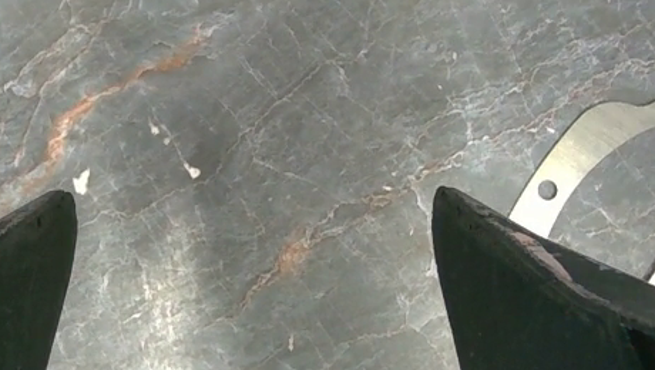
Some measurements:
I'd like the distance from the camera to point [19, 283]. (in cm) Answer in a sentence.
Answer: Point [19, 283] is at a depth of 11.1 cm.
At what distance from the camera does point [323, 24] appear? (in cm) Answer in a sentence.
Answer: The camera is separated from point [323, 24] by 26.9 cm.
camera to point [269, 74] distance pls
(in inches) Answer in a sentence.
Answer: From the lens, point [269, 74] is about 10.5 in away.
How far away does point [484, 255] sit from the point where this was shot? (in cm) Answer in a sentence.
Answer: Relative to the camera, point [484, 255] sits at a depth of 12.1 cm.
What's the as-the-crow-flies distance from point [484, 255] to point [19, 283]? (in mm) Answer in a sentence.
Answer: The Euclidean distance from point [484, 255] to point [19, 283] measures 87 mm.
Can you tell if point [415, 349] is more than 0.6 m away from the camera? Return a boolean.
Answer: False
